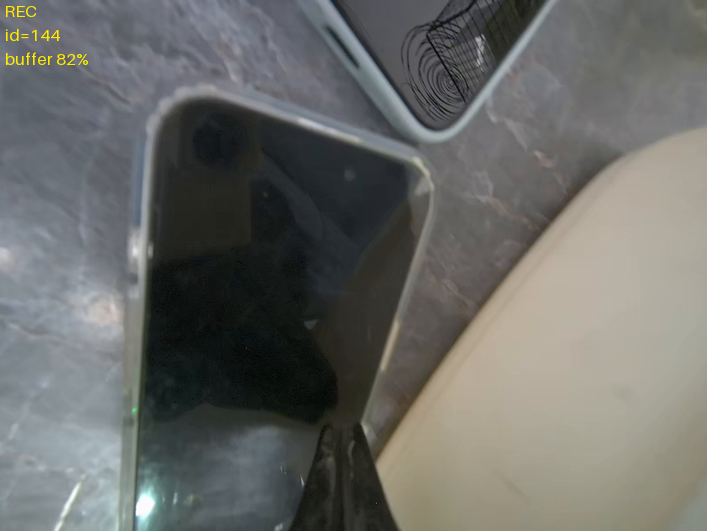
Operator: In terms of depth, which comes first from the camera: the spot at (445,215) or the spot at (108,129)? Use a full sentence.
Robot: When the spot at (445,215) and the spot at (108,129) are compared by distance to the camera, the closer is the spot at (108,129).
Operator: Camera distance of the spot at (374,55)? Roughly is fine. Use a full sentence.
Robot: The z-distance from the camera to the spot at (374,55) is 7 centimeters.
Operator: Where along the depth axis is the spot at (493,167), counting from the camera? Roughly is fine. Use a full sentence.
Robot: The depth at the spot at (493,167) is 11 centimeters.
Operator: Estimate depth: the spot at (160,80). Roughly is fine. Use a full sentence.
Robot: The depth of the spot at (160,80) is 6 centimeters.
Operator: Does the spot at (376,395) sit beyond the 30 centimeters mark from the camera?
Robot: no
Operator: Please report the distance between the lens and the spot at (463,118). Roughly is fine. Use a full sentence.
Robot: The camera sees the spot at (463,118) at a depth of 9 centimeters.
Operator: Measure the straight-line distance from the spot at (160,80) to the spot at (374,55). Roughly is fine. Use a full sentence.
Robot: The segment joining the spot at (160,80) and the spot at (374,55) has a length of 5 centimeters.
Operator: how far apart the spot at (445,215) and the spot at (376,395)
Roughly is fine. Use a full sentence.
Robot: Between the spot at (445,215) and the spot at (376,395), the distance is 7 centimeters.
